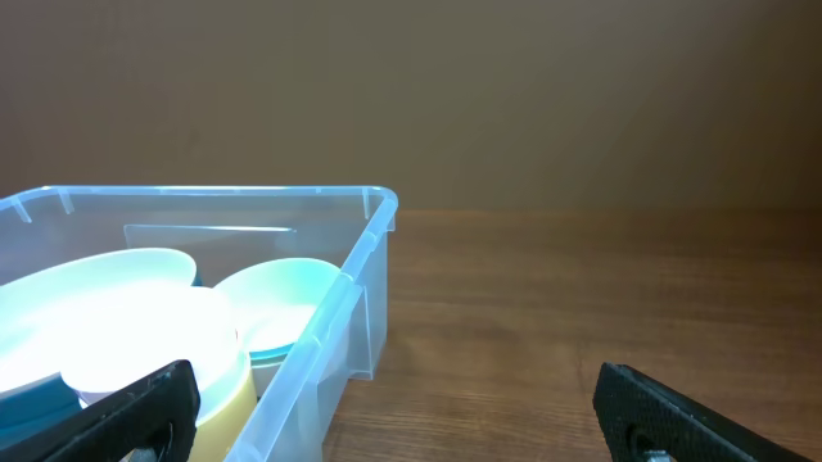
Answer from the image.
Operator: Tell me how far the end effector's fingertips are from the container located at 238,226.
A. 33.6 centimetres
B. 16.9 centimetres
Robot: A.
